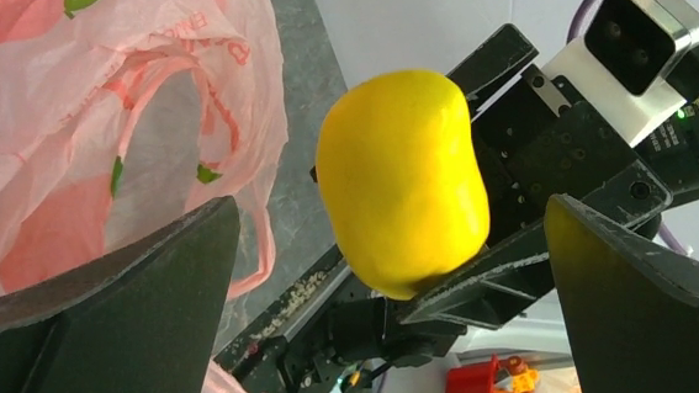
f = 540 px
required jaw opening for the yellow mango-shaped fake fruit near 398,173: 0.057 m
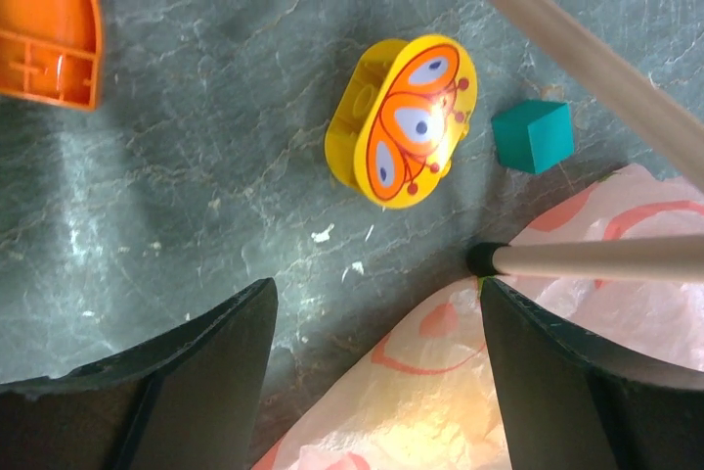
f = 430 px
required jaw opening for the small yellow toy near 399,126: 0.048 m
